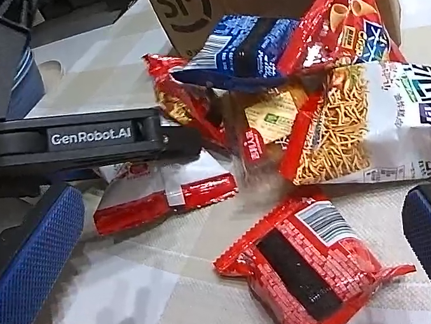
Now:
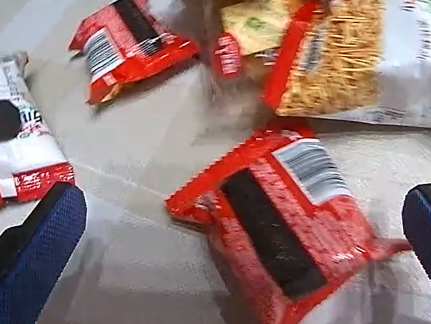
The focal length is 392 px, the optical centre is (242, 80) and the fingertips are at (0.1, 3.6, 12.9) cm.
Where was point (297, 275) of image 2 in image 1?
[318, 299]
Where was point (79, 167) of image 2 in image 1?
[142, 248]
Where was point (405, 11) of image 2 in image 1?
[384, 90]
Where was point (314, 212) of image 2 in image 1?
[327, 252]
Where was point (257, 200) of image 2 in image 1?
[284, 248]
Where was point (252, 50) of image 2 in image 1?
[271, 139]
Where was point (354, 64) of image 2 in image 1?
[347, 138]
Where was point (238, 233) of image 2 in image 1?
[270, 273]
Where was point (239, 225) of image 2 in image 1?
[271, 268]
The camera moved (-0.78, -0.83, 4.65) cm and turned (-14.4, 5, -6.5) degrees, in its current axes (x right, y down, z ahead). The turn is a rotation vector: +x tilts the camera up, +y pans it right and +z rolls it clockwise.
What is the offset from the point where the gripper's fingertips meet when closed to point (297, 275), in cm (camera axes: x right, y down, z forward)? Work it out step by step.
Same point in image 1: (318, 299)
Lens distortion: too large to triangulate
Depth ≈ 11.0 cm
Right of the camera ≈ 1.7 cm
Down from the camera ≈ 6.1 cm
Offset = (right, down, depth) - fingertips = (1.7, 6.1, 11.0) - (0.1, 3.6, 12.9) = (1.6, 2.5, -1.9) cm
Between the fingers? no
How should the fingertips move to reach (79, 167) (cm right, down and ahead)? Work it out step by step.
Same point in image 1: (142, 248)
Lens distortion: too large to triangulate
Depth ≈ 18.8 cm
Right of the camera ≈ -8.5 cm
Down from the camera ≈ 4.6 cm
Offset = (right, down, depth) - fingertips = (-8.5, 4.6, 18.8) - (0.1, 3.6, 12.9) = (-8.6, 1.0, 5.9) cm
Between the fingers? no
